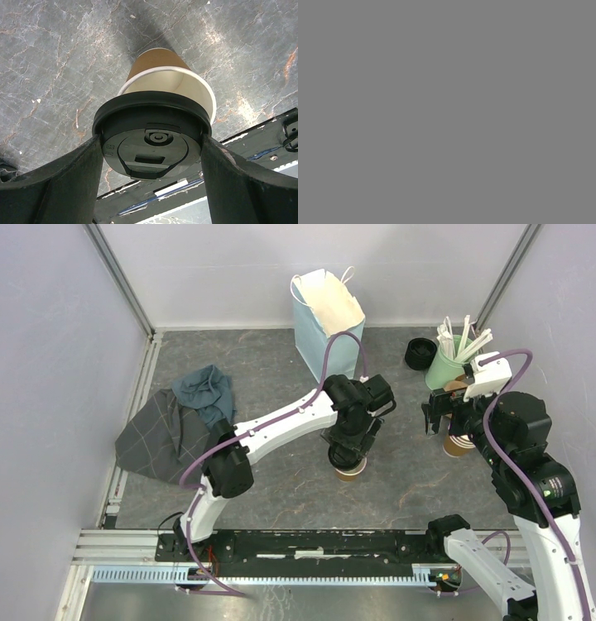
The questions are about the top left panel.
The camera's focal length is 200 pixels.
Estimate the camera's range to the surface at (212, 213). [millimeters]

116 millimeters

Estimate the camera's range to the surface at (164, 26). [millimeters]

218 millimeters

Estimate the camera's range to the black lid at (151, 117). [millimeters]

123 millimeters

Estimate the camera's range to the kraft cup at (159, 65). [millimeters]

157 millimeters

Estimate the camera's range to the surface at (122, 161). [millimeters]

153 millimeters

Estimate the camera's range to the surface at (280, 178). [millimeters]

69 millimeters

